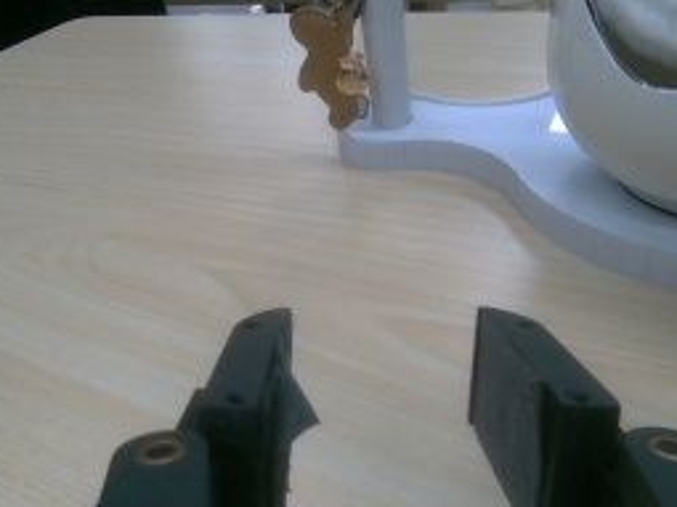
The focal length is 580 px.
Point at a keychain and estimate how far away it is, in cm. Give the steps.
Pixel: (325, 25)
Endpoints: (303, 65), (361, 62)
Span in the image = √((361 - 303)² + (65 - 62)²) = 58 px
True span ≈ 2.8 cm
Depth = focal length · true span / span in the image = 580 · 2.8 / 58 = 28.0 cm
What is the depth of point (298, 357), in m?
0.200
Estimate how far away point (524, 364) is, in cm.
8.0
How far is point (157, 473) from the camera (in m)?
0.064
